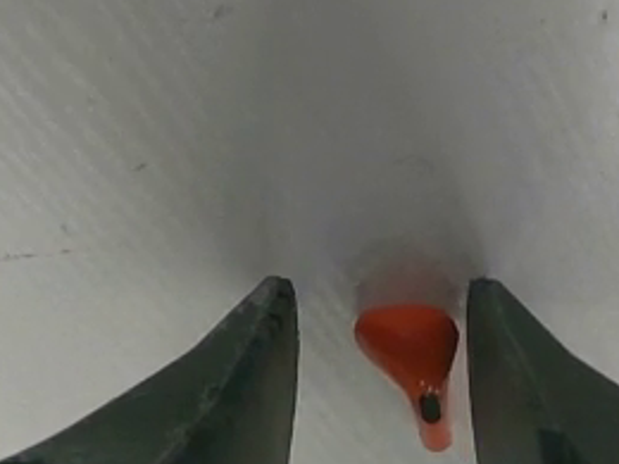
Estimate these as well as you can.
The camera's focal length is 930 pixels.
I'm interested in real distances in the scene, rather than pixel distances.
Question: Tell me how far it is between the spot at pixel x=13, y=217 and the spot at pixel x=355, y=305.
Answer: Roughly 0.058 metres.

Question: how far away is the spot at pixel x=263, y=129 from the camera in this shot
Answer: Roughly 0.140 metres.

Question: What's nearer the camera in this picture, the spot at pixel x=82, y=5 or the spot at pixel x=355, y=305?
Answer: The spot at pixel x=82, y=5.

